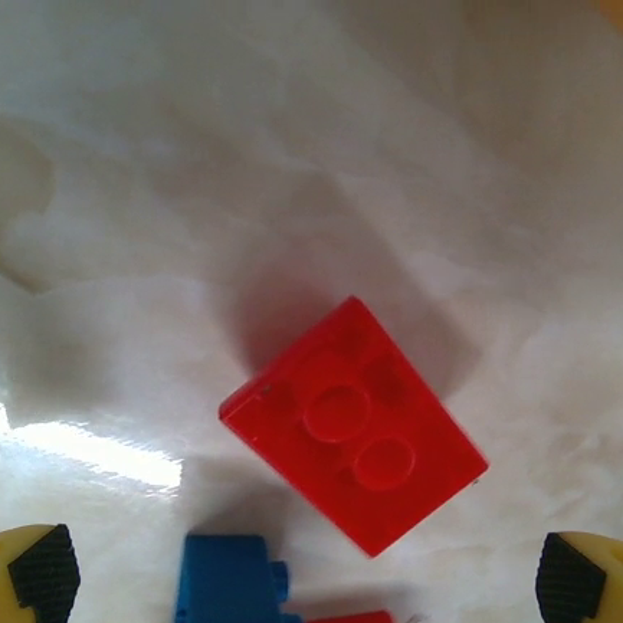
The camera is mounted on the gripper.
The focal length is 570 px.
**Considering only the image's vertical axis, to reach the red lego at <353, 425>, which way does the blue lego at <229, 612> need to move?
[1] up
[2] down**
[1] up

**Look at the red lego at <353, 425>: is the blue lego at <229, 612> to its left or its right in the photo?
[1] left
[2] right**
[1] left

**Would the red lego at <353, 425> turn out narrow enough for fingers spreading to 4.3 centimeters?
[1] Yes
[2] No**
[1] Yes

